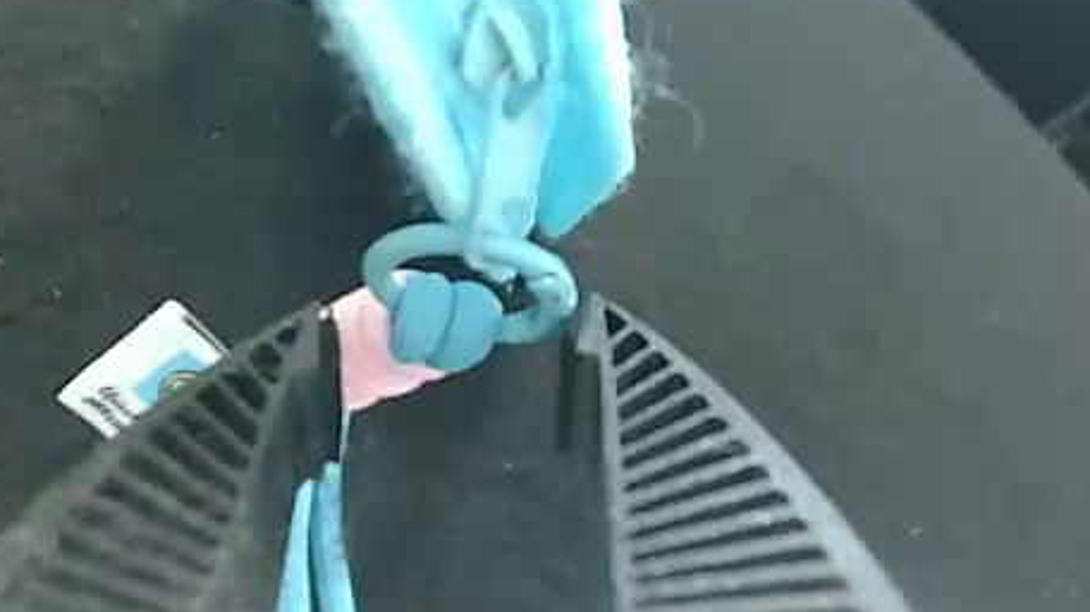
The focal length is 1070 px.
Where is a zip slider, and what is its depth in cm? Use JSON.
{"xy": [500, 60], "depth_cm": 12.3}
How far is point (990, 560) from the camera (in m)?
0.290
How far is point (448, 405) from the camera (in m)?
0.251
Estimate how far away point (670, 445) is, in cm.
10.4
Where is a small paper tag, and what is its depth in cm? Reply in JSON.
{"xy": [142, 369], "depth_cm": 22.8}
